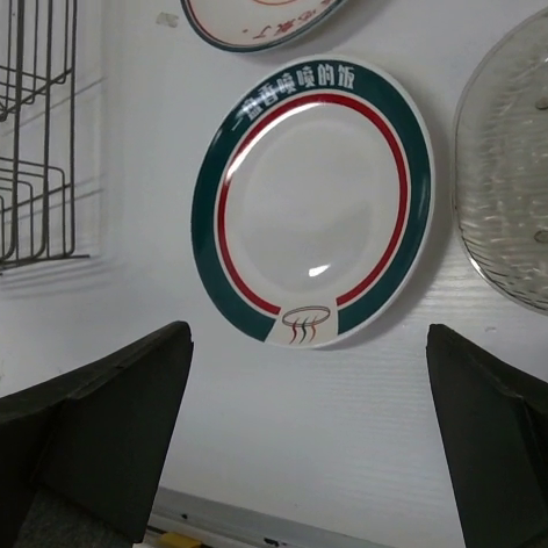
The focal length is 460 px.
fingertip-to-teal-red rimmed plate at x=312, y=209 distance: 15.4cm
